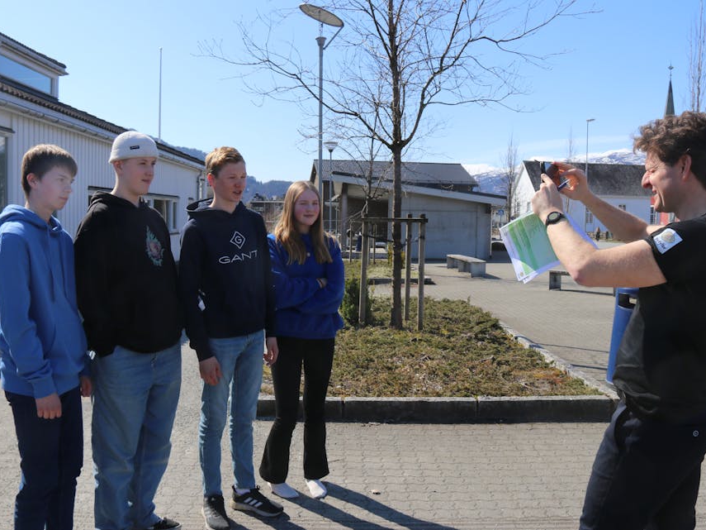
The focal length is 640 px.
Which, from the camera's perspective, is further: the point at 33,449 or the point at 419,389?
the point at 419,389

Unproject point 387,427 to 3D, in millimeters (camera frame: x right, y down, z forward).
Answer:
(289, 1350, 5364)

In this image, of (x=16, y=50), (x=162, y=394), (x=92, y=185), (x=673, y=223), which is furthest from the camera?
(x=16, y=50)

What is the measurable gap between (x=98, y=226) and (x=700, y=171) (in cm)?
254

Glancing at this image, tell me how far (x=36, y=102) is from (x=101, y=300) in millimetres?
9456

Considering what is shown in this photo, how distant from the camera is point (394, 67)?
28.5 feet

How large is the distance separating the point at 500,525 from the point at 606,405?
2.43m

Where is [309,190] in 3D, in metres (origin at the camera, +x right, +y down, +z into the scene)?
(-0.28, -0.47, 4.07)

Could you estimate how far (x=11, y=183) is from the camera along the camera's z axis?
10480 mm

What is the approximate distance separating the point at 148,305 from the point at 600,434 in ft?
12.7

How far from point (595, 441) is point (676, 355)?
10.4 ft

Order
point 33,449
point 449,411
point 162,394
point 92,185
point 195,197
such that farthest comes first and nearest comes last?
point 195,197 > point 92,185 > point 449,411 > point 162,394 > point 33,449

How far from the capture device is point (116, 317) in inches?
121

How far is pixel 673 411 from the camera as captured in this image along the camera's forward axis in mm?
2214

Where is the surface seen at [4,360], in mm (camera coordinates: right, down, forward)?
(-1517, 413, 2775)

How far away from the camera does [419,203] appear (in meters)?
31.8

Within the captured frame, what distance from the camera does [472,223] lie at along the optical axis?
31654 mm

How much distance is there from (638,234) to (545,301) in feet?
39.5

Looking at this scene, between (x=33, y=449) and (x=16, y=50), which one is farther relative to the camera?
(x=16, y=50)

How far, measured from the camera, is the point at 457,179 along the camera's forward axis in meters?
43.6

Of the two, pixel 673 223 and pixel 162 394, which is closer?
pixel 673 223

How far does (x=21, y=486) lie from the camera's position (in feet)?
9.38

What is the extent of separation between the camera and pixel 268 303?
12.4ft
